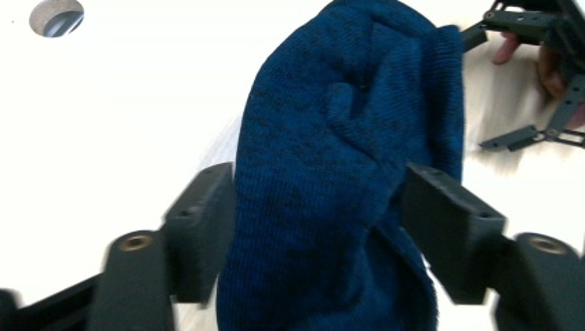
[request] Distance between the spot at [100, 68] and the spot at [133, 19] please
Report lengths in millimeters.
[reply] 60 millimeters.
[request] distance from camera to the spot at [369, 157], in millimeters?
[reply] 191 millimeters.
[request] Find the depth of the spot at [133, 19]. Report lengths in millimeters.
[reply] 291 millimeters.
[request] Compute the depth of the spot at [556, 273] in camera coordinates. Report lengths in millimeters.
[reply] 61 millimeters.
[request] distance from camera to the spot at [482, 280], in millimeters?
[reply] 77 millimeters.
